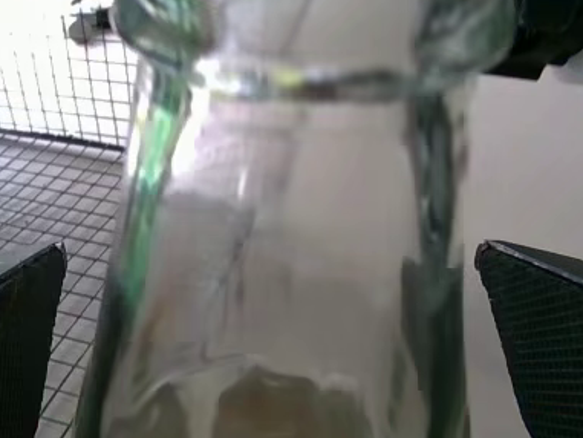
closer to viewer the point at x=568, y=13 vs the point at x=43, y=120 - The point at x=568, y=13.
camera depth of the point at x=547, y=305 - 3.4 inches.
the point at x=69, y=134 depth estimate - 15.2 inches.
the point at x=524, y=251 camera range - 3.8 inches.
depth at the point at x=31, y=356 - 3.0 inches.
